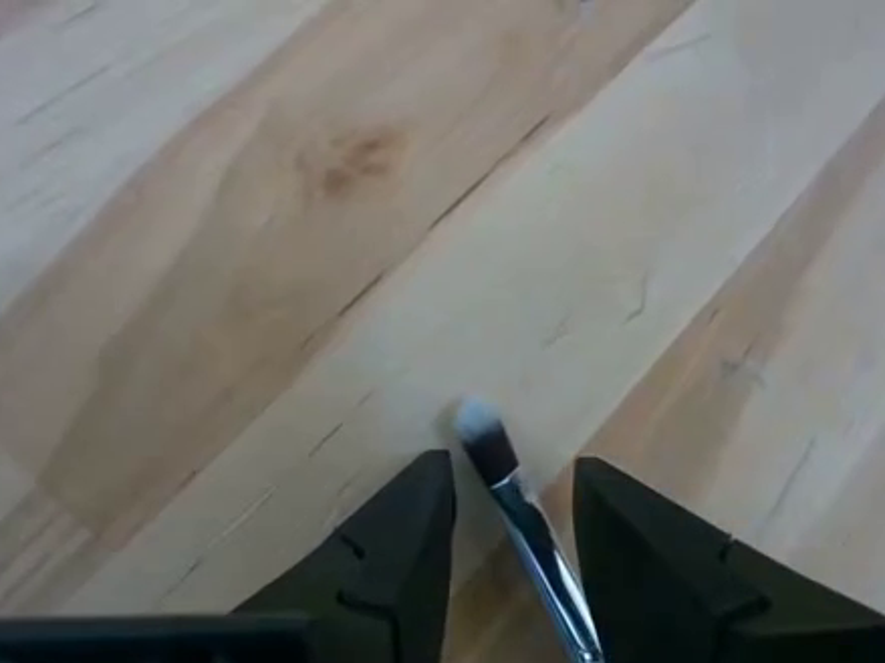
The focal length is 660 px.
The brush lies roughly 1.5 cm from the fingertips.
